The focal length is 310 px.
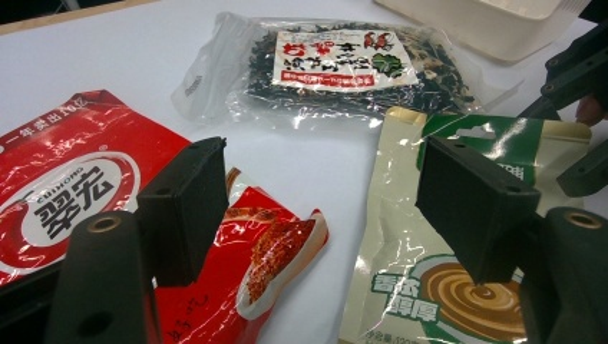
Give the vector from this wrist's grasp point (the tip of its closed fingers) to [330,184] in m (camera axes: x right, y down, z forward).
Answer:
(0.013, 0.013, 0.106)

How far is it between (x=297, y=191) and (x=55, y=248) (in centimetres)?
13.9

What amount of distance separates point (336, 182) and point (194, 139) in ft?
0.358

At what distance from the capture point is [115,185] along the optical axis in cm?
19.0

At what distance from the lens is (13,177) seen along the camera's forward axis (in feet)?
0.618

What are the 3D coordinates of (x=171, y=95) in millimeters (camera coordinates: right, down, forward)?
(-113, -66, 265)

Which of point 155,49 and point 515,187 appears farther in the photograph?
point 155,49

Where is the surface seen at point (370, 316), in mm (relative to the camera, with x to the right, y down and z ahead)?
(32, 69, 150)

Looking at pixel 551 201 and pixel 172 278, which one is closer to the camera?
pixel 172 278

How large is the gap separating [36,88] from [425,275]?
12.92 inches

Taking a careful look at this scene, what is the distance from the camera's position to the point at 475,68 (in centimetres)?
29.6

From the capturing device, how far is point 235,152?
0.227 metres

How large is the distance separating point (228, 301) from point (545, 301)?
0.113 m

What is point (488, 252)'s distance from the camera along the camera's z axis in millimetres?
80

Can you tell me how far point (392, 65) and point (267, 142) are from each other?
5.14 inches

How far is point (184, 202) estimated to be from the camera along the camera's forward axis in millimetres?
77

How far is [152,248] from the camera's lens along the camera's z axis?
3.04 inches

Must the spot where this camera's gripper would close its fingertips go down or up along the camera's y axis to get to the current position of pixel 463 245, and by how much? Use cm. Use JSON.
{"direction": "down", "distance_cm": 2.6}

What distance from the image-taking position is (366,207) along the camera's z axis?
20.1cm

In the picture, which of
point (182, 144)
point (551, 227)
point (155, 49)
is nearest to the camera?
point (551, 227)

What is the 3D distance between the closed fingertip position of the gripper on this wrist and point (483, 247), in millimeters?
56

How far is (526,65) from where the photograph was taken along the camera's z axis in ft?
1.115

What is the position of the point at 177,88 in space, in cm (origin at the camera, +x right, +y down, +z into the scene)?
(-10.9, -7.2, 26.6)

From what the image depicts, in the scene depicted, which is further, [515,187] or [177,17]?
[177,17]

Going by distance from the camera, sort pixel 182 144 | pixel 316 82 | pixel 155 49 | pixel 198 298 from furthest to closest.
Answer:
1. pixel 155 49
2. pixel 316 82
3. pixel 182 144
4. pixel 198 298

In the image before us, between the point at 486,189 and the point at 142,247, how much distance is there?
0.084m

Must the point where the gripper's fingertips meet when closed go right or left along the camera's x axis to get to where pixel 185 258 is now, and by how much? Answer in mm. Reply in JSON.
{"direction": "left", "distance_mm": 35}
